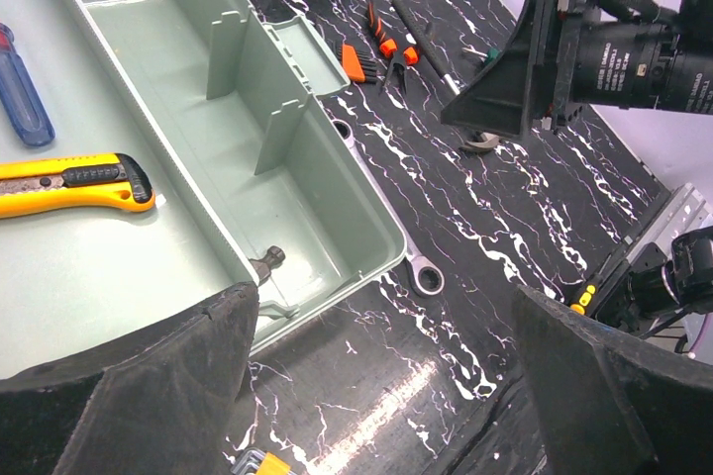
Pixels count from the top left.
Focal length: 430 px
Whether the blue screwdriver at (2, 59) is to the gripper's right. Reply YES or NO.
NO.
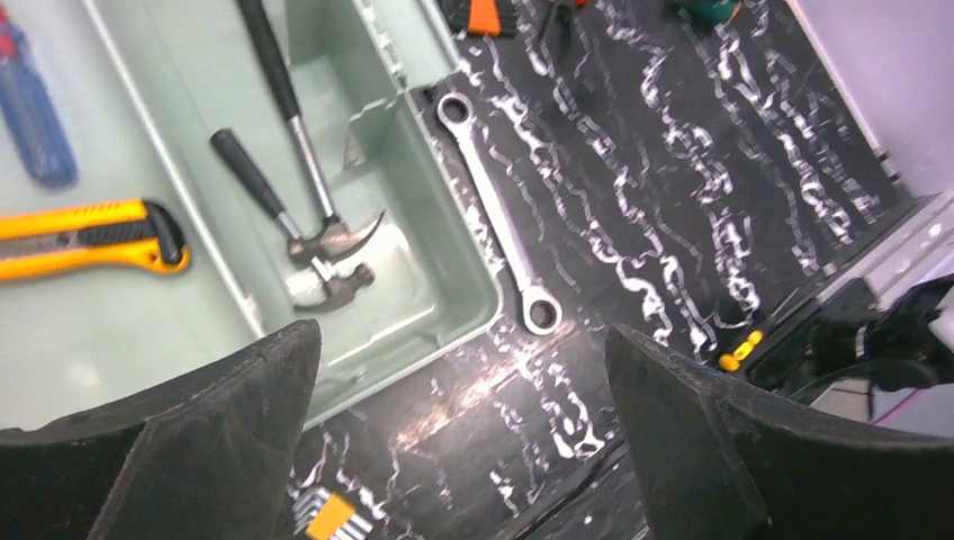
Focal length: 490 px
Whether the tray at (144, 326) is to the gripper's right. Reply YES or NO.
NO.
